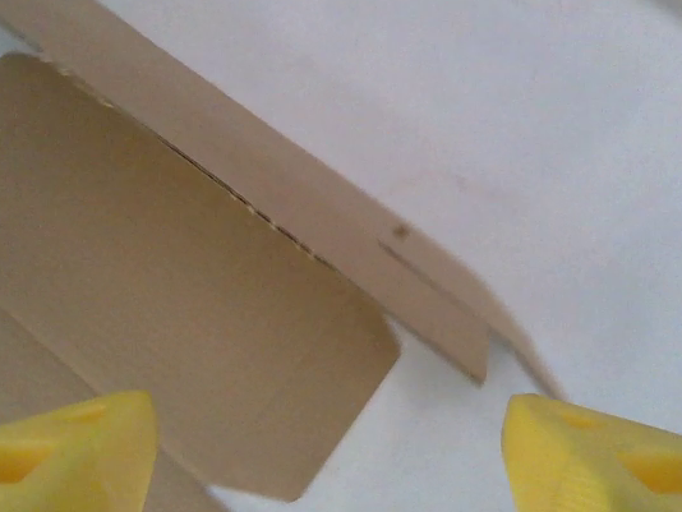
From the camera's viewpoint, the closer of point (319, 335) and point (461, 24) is point (319, 335).
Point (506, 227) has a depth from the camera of 35 cm.
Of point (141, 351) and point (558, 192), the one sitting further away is point (558, 192).
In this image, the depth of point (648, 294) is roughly 35 cm.
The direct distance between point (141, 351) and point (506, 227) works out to 26 cm.
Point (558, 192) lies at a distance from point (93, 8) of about 38 cm.
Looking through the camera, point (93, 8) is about 37 cm away.
